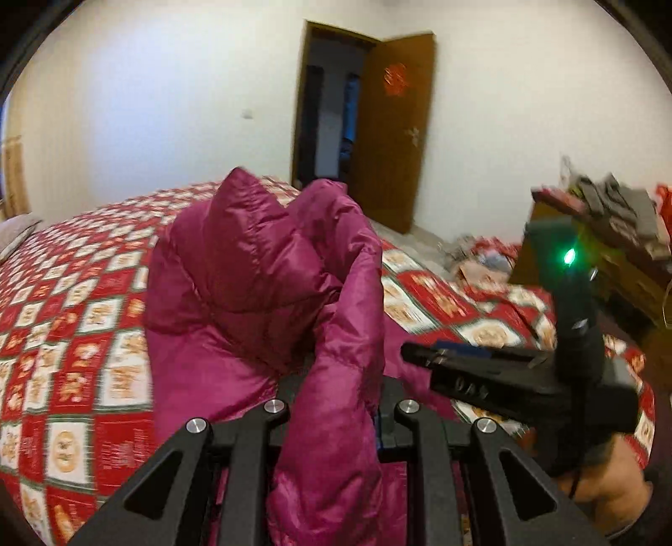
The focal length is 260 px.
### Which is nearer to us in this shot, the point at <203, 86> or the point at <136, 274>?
the point at <136, 274>

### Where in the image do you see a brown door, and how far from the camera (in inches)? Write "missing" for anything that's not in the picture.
<395, 125>, 79 in

